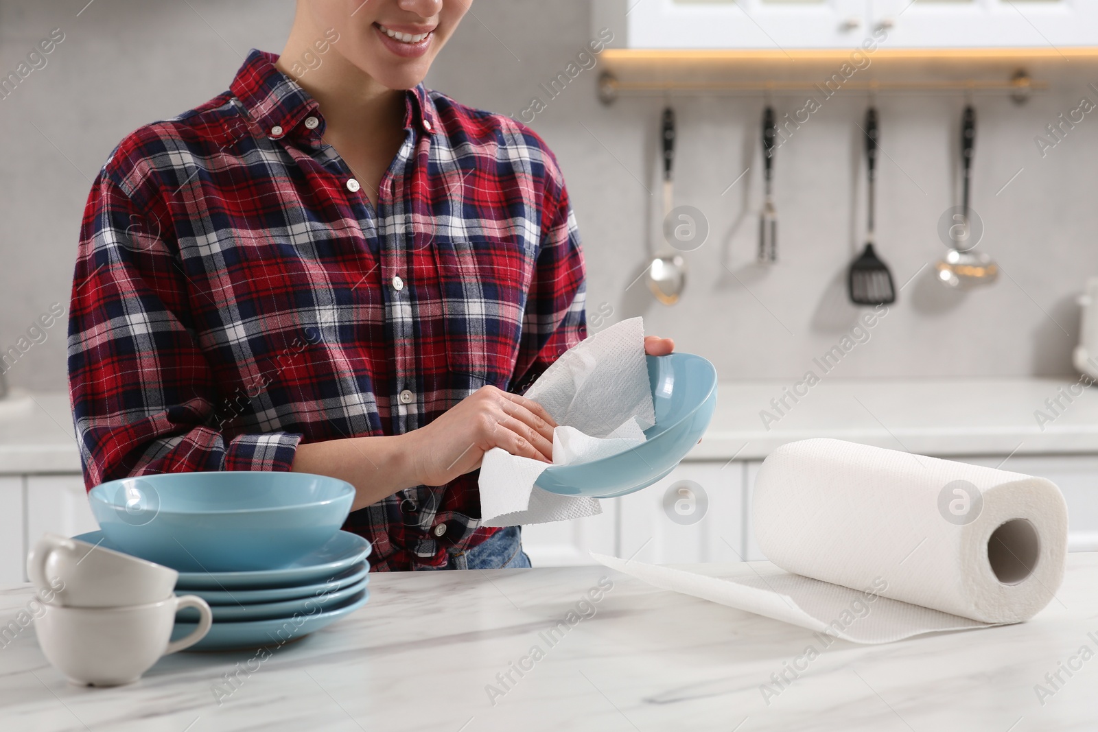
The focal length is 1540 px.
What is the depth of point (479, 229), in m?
1.524
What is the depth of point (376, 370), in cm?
144.0
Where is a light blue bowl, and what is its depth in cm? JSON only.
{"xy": [221, 517], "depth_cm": 106.0}
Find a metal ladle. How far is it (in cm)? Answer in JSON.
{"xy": [668, 258], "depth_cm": 253.7}
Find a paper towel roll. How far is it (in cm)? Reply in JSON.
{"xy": [885, 545], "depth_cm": 117.0}
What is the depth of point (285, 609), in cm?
108.1
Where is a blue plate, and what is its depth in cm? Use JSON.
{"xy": [281, 577], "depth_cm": 108.2}
